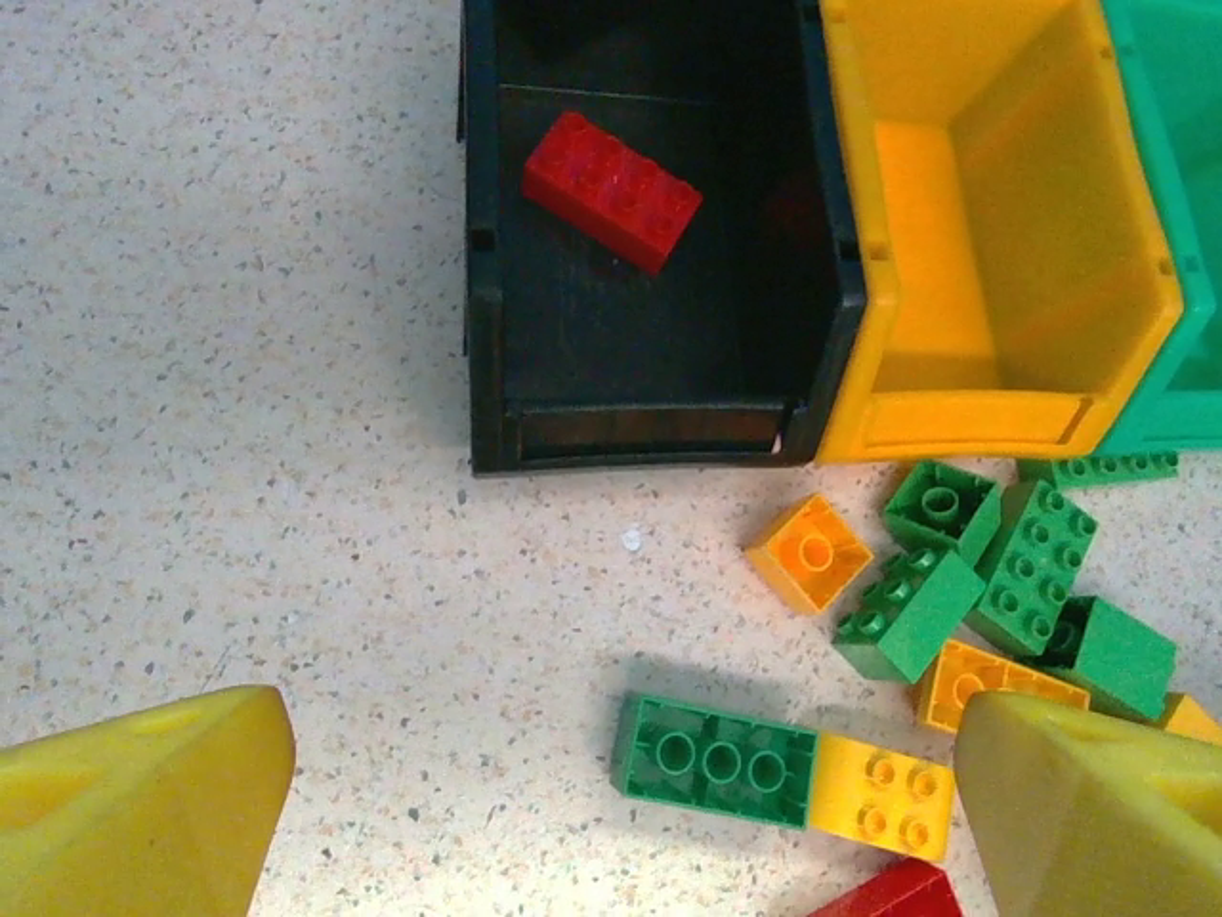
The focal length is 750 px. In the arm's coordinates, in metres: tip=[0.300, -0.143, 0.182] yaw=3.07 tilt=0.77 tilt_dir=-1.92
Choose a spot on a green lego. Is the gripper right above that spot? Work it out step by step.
Green lego: pixel (684, 755)
Going straight down, the gripper lands at: (498, 683)
Error right in the picture ≈ 0.059 m
Error up in the picture ≈ -0.022 m
Picture right, in the arm's axes = (cos(yaw), sin(yaw)) = (cos(3.07), sin(3.07)) = (-0.997, 0.072)
Picture up, in the arm's axes = (-sin(yaw), cos(yaw)) = (-0.072, -0.997)
Move = error right · picture right + error up · picture up = 0.059 · (-0.997, 0.072) + (-0.022) · (-0.072, -0.997) = (-0.057, 0.026) m
Goal = tip + move = (0.300, -0.143) + (-0.057, 0.026) = (0.243, -0.117) m
Distance to move = √((-0.057)² + 0.026²) = 0.063 m
Lined up (within 0.02 m)? 0.063 ≥ 0.02, so no
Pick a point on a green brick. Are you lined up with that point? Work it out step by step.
Green brick: pixel (944, 507)
Going straight down, the gripper lands at: (498, 683)
Error right in the picture ≈ 0.169 m
Error up in the picture ≈ 0.066 m
Picture right, in the arm's axes = (cos(yaw), sin(yaw)) = (cos(3.07), sin(3.07)) = (-0.997, 0.072)
Picture up, in the arm's axes = (-sin(yaw), cos(yaw)) = (-0.072, -0.997)
Move = error right · picture right + error up · picture up = 0.169 · (-0.997, 0.072) + 0.066 · (-0.072, -0.997) = (-0.173, -0.054) m
Goal = tip + move = (0.300, -0.143) + (-0.173, -0.054) = (0.127, -0.197) m
Distance to move = √((-0.173)² + (-0.054)²) = 0.181 m
Lined up (within 0.02 m)? 0.181 ≥ 0.02, so no
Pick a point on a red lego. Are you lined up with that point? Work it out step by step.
Red lego: pixel (613, 191)
Going straight down, the gripper lands at: (498, 683)
Error right in the picture ≈ 0.033 m
Error up in the picture ≈ 0.181 m
Picture right, in the arm's axes = (cos(yaw), sin(yaw)) = (cos(3.07), sin(3.07)) = (-0.997, 0.072)
Picture up, in the arm's axes = (-sin(yaw), cos(yaw)) = (-0.072, -0.997)
Move = error right · picture right + error up · picture up = 0.033 · (-0.997, 0.072) + 0.181 · (-0.072, -0.997) = (-0.046, -0.178) m
Goal = tip + move = (0.300, -0.143) + (-0.046, -0.178) = (0.254, -0.321) m
Distance to move = √((-0.046)² + (-0.178)²) = 0.184 m
Lined up (within 0.02 m)? 0.184 ≥ 0.02, so no
